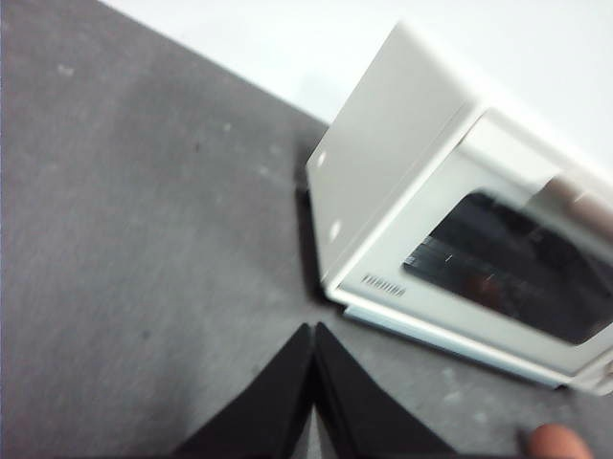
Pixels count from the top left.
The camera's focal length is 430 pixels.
What is the distance between the camera and the spot at (563, 193)?
~28.6 centimetres
Identify whichever of the spot at (484, 38) and the spot at (350, 274) lies farther from the camera.
the spot at (484, 38)
Along the viewing direction, how far away is the spot at (419, 38)?
~36.8 centimetres
Depth to the spot at (95, 391), please.
~22.4 centimetres
Which one's nearer, the spot at (572, 111) or the spot at (448, 316)?
the spot at (448, 316)
